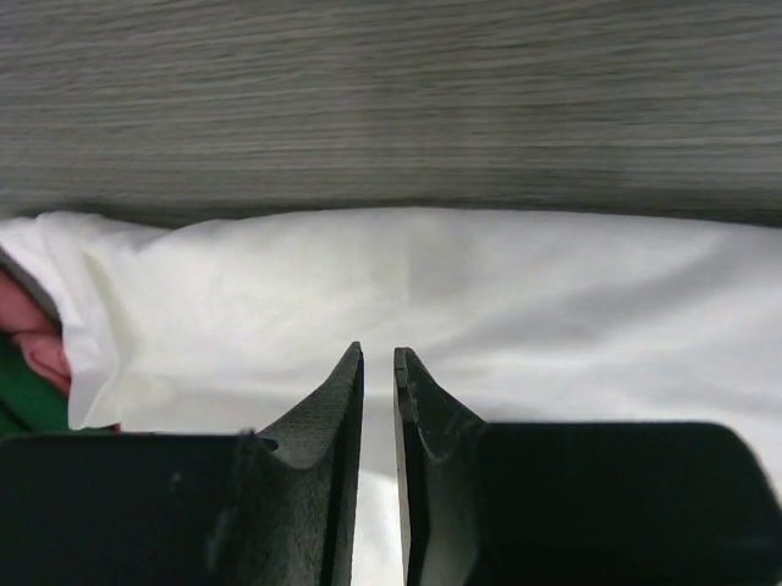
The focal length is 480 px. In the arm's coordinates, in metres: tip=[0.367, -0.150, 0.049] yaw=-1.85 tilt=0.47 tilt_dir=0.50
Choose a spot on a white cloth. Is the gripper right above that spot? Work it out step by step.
White cloth: pixel (541, 316)
Going straight down, the gripper lands at: (409, 306)
Error right in the picture ≈ 0.045 m
Error up in the picture ≈ 0.009 m, ignoring height (the point only appears below the landing spot because of the viewpoint)
Picture right, in the arm's axes = (cos(yaw), sin(yaw)) = (cos(-1.85), sin(-1.85)) = (-0.276, -0.961)
Picture up, in the arm's axes = (-sin(yaw), cos(yaw)) = (0.961, -0.276)
Move = error right · picture right + error up · picture up = 0.045 · (-0.276, -0.961) + 0.009 · (0.961, -0.276) = (-0.004, -0.046) m
New position = tip + move = (0.367, -0.150) + (-0.004, -0.046) = (0.363, -0.196) m
Distance to move = √((-0.004)² + (-0.046)²) = 0.046 m
Lined up (within 0.02 m)? 0.046 ≥ 0.02, so no
